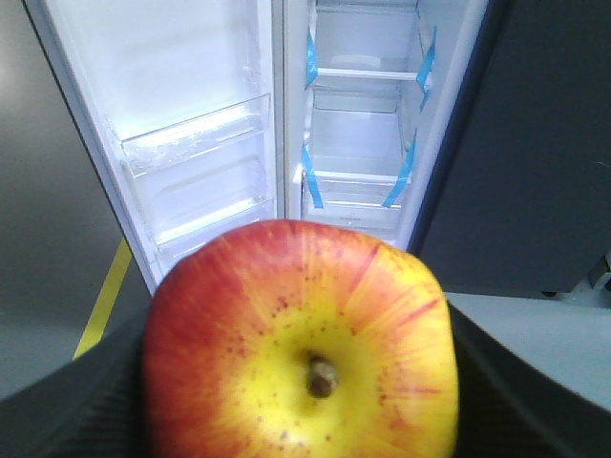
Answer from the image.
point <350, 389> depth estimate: 89 mm.
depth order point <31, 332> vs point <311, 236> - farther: Point <31, 332>.
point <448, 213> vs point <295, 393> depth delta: 1088 mm.
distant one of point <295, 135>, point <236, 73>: Point <295, 135>.
